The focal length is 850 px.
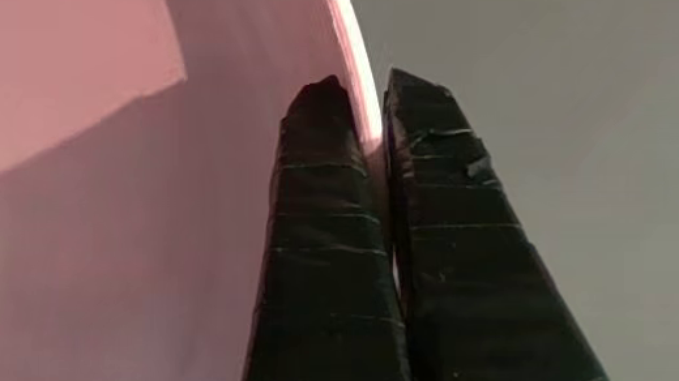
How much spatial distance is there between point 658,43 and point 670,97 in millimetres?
20

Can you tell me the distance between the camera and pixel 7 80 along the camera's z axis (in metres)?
0.16

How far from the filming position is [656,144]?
0.32 metres

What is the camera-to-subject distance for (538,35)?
0.33m

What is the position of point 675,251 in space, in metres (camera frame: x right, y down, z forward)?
(0.127, 0.023, 0.329)

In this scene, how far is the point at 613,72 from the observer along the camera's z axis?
32.1 cm

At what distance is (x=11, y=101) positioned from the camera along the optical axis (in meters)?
0.16

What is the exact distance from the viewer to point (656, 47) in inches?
12.14

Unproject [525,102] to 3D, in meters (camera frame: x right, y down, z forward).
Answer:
(0.075, -0.036, 0.346)

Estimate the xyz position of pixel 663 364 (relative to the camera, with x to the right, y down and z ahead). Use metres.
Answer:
(0.129, 0.069, 0.347)

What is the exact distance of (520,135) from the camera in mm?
352

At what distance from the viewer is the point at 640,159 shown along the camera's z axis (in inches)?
12.81

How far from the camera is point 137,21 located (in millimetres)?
151
